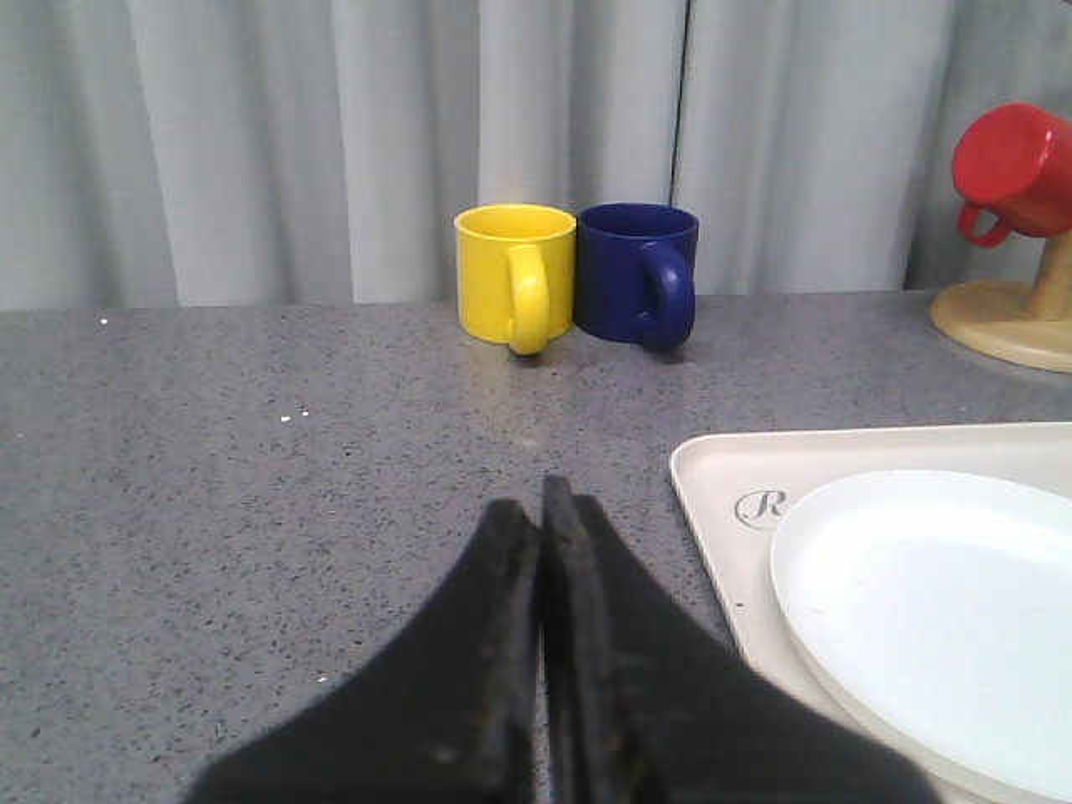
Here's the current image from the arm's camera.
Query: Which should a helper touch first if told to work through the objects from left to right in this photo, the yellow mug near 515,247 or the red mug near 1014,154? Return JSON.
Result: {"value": "the yellow mug"}
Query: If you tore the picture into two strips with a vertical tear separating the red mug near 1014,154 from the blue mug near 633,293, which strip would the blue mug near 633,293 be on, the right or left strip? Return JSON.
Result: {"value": "left"}
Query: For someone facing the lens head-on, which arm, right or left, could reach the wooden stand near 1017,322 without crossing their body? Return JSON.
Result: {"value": "left"}
